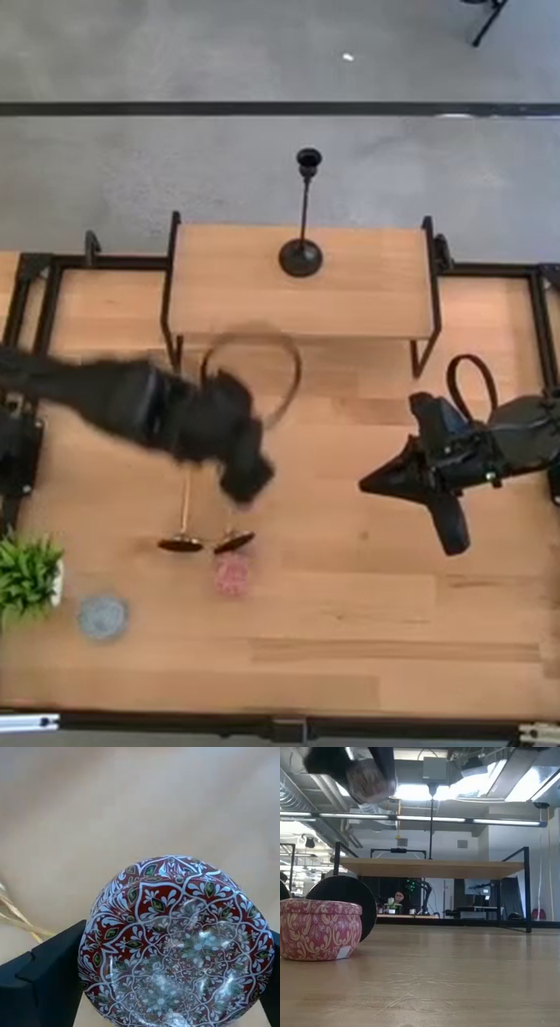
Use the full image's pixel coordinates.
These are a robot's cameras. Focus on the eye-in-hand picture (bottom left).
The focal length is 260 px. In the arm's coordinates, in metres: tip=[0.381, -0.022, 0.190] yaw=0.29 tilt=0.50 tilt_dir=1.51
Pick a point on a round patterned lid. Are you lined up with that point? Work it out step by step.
Round patterned lid: pixel (176, 936)
Where the gripper would land: (166, 932)
Error right in the picture ≈ -0.005 m, after correcting for the viewing angle (in raw pixels, the point is right of the landing spot)
Error up in the picture ≈ 0.000 m
Picture right, in the arm's axes = (cos(yaw), sin(yaw)) = (cos(0.29), sin(0.29)) = (0.958, 0.286)
Picture up, in the arm's axes = (-sin(yaw), cos(yaw)) = (-0.286, 0.958)
Move = error right × picture right + error up × picture up = -0.005 × (0.958, 0.286) + 0.000 × (-0.286, 0.958) = (-0.005, -0.001) m
Target = tip + move = (0.381, -0.022) + (-0.005, -0.001) = (0.376, -0.023) m
Length of the move = √((-0.005)² + (-0.001)²) = 0.005 m
Lined up (within 0.02 m)? 0.005 < 0.02, so yes
